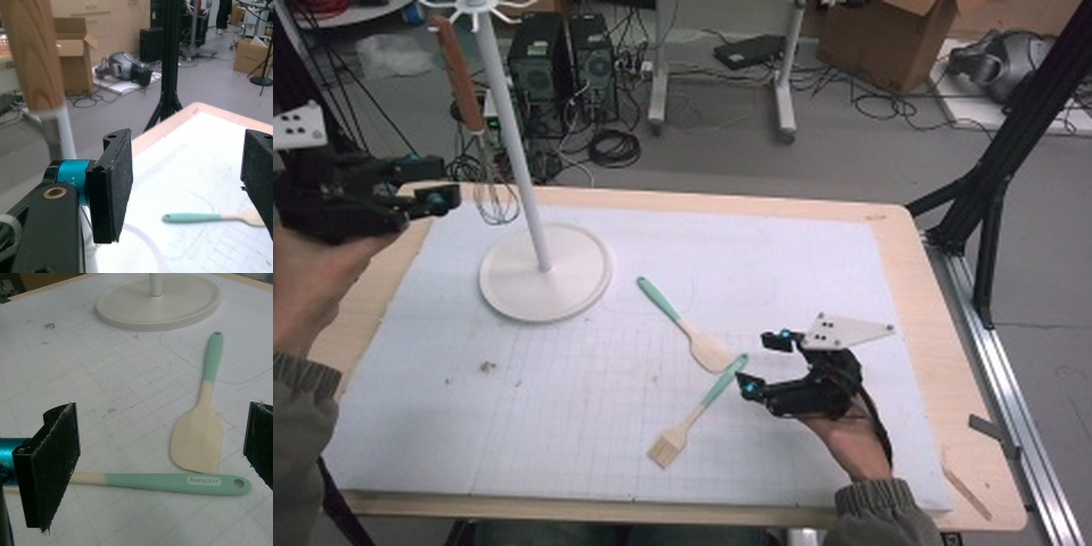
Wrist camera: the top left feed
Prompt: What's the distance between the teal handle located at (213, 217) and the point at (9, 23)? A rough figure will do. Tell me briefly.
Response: Close to 0.4m.

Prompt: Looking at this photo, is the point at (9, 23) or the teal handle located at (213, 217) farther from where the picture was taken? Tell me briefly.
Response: Looks like the teal handle located at (213, 217).

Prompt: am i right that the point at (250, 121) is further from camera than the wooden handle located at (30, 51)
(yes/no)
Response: yes

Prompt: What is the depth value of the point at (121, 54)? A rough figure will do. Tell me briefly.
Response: Roughly 2.7m.

